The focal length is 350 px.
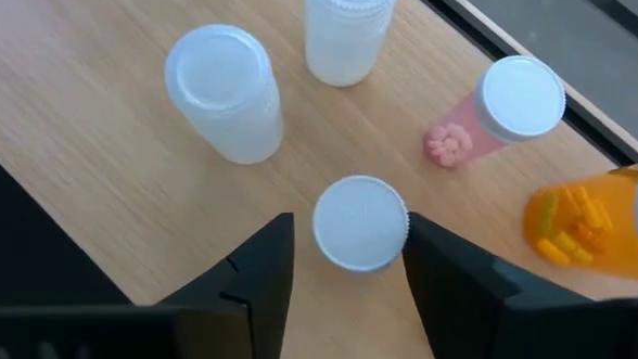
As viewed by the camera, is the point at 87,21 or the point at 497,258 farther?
the point at 87,21

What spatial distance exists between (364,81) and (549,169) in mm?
99

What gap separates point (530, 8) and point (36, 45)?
1228 mm

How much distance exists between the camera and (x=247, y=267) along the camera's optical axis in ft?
0.237

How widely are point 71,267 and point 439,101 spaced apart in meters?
0.215

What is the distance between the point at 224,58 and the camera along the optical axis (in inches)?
4.50

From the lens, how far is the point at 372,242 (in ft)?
0.303

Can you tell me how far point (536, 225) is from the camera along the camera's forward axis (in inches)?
6.23

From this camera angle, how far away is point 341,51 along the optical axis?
0.146 metres

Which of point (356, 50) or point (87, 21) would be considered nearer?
point (356, 50)

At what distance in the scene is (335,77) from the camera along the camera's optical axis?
0.167 m

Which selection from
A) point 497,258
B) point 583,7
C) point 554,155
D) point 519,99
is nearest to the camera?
point 497,258

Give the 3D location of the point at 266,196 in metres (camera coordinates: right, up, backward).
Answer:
(-0.024, -0.008, -0.163)

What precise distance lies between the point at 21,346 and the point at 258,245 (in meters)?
0.050

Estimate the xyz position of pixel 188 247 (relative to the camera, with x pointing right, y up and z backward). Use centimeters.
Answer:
(-5.8, -3.0, -15.7)

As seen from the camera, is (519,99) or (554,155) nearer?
(519,99)

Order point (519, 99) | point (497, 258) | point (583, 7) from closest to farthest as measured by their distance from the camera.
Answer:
1. point (497, 258)
2. point (519, 99)
3. point (583, 7)

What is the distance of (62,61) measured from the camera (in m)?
0.170

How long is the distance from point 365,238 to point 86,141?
5.66 inches

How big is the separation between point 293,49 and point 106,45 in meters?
0.092

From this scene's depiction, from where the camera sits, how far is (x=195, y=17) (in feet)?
0.581

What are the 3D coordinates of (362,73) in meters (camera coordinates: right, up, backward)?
(0.021, 0.051, -0.169)

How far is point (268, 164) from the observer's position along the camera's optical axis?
166 mm
